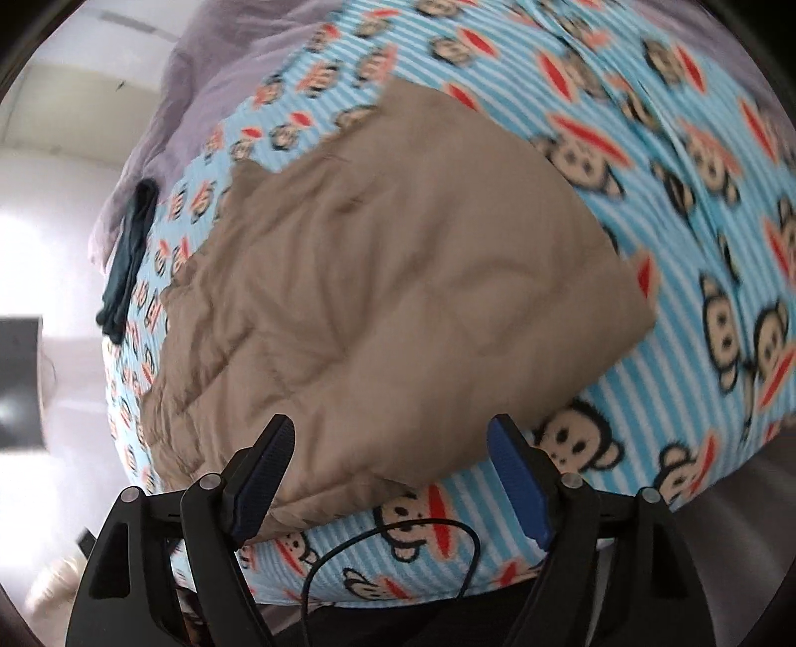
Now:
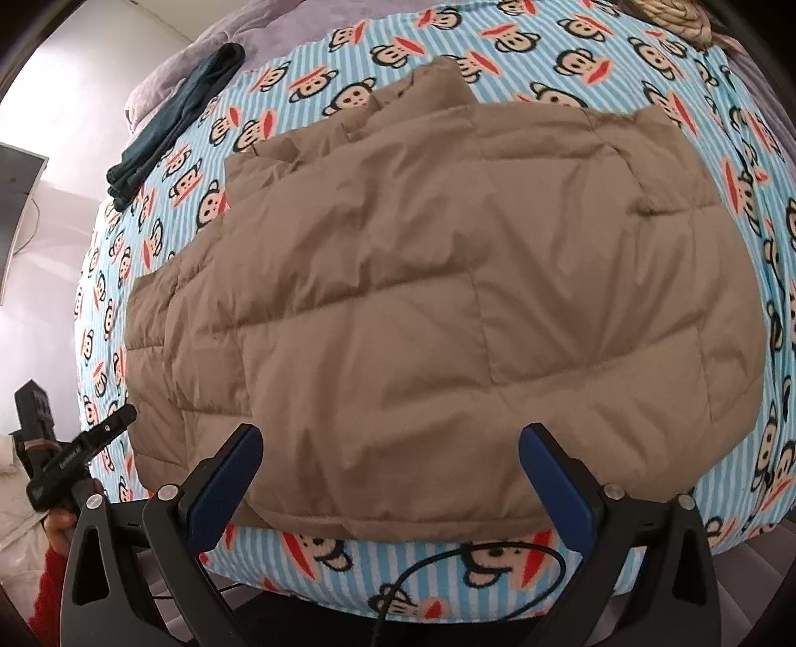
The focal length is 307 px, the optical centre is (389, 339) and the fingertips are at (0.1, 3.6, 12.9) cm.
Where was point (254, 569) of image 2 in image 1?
[274, 582]
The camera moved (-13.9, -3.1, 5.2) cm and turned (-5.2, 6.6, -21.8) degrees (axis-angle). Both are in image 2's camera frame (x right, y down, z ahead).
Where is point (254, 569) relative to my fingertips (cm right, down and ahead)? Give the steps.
In image 1: (274, 582)
Lens distortion: too large to triangulate
Depth by eye ≈ 22.7 cm
Right of the camera ≈ -14.0 cm
Down from the camera ≈ 23.8 cm
Offset = (right, down, depth) - fingertips = (-14.0, 23.8, 22.7) - (0.1, 3.6, 12.9) = (-14.1, 20.2, 9.8) cm
Would closing now pinch that exact spot? no
